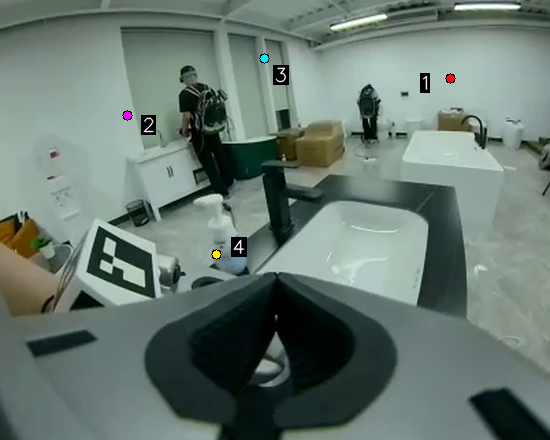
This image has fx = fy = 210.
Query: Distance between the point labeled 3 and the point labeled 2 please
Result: 2.94 metres.
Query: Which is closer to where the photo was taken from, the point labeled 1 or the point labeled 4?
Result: The point labeled 4.
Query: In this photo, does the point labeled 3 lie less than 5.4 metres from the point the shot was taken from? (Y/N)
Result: Y.
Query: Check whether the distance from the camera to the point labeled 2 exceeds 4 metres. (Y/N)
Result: N.
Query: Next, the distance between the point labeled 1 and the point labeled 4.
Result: 5.74 metres.
